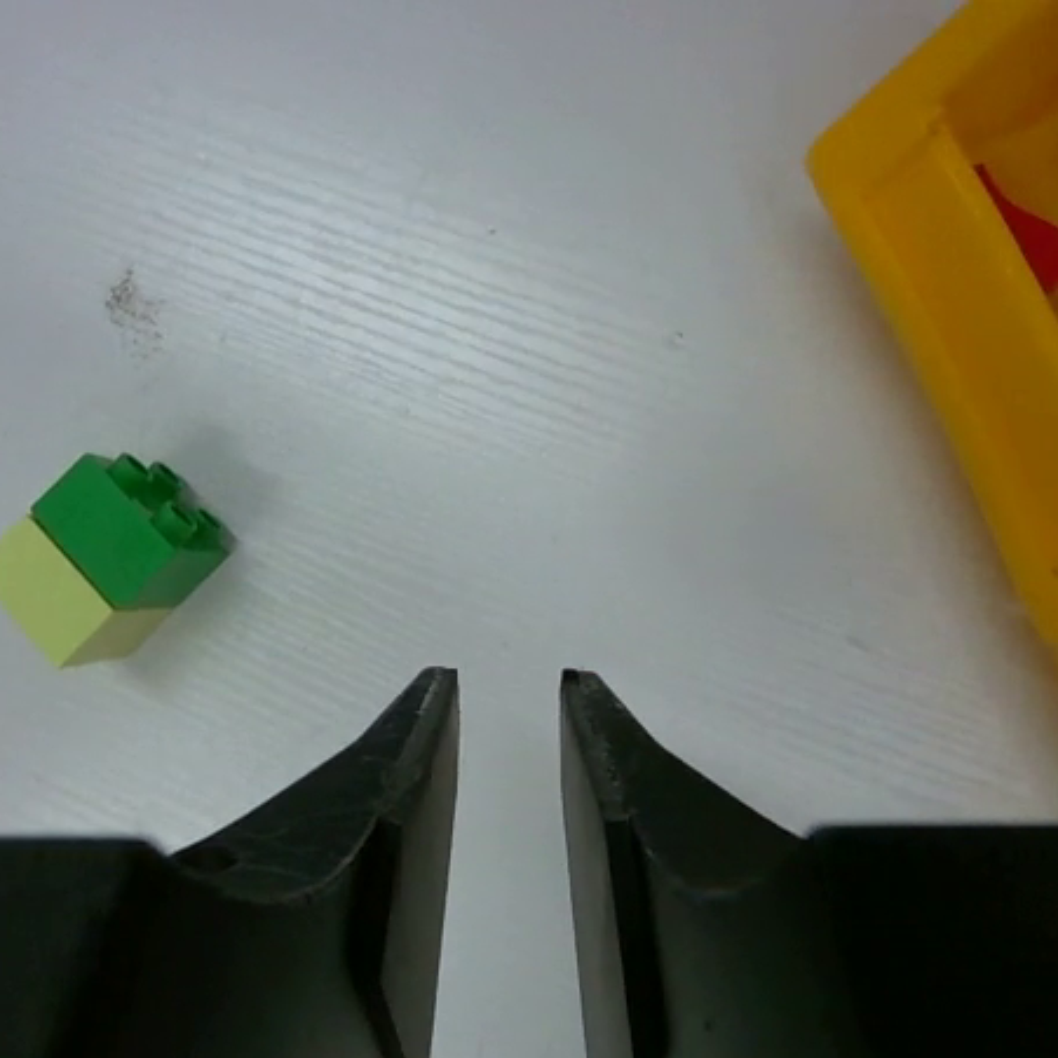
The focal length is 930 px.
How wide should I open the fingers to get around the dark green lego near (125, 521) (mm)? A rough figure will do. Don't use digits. forty millimetres
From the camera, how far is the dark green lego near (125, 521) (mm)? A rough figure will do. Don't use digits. two hundred seven millimetres
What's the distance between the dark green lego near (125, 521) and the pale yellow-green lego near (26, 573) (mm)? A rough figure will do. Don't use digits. twenty-six millimetres
